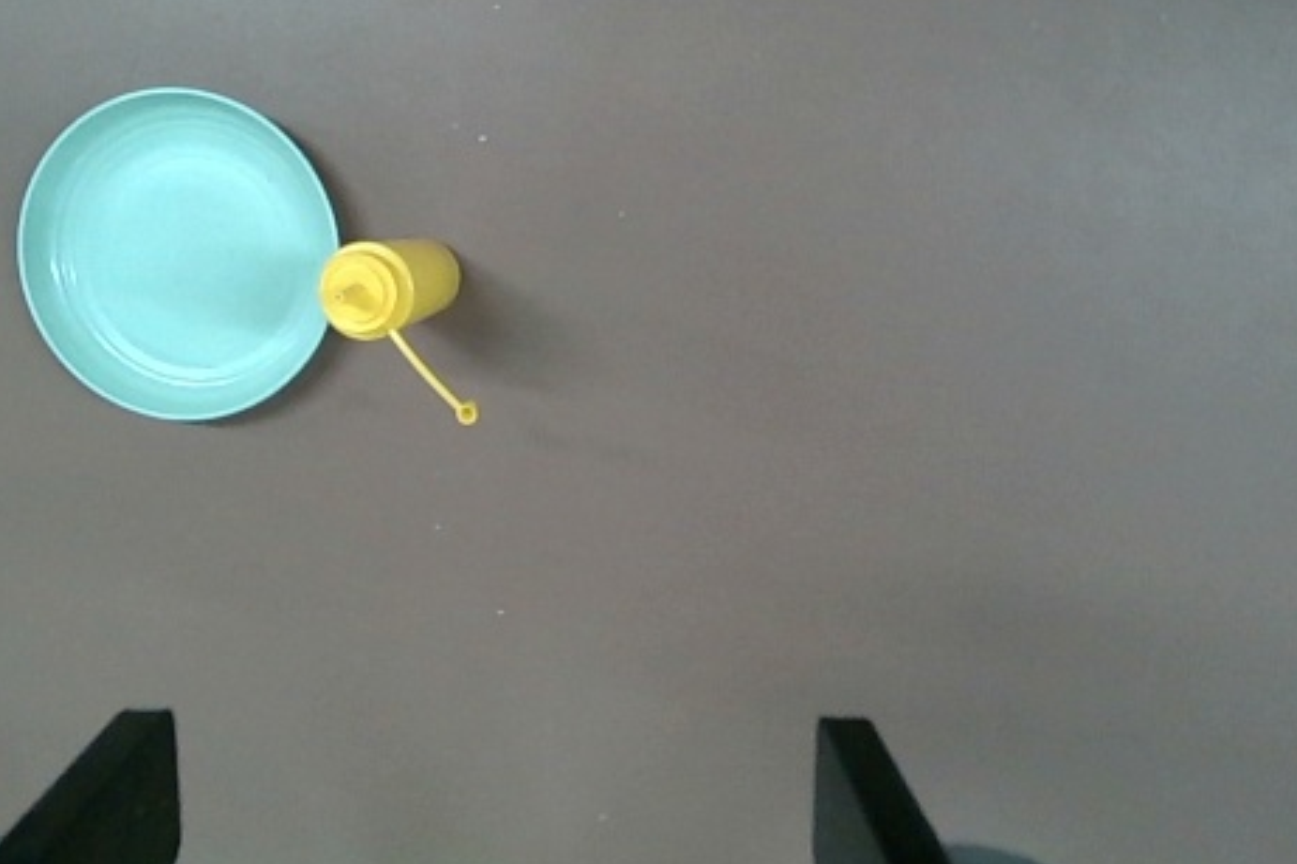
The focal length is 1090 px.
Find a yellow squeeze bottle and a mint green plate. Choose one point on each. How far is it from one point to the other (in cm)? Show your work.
Yellow squeeze bottle: at (381, 285), depth ≈ 51.3 cm
Mint green plate: at (173, 243), depth ≈ 66.8 cm
Offset across the image ≈ 16.0 cm
Depth offset = 66.8 - 51.3 = 15.5 cm
Distance = √(offset across the image² + depth offset²) = √(16.0² + 15.5²) = 22.3 cm
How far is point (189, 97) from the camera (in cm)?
63.9
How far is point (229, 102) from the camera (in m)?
0.63
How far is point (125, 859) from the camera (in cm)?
13.3
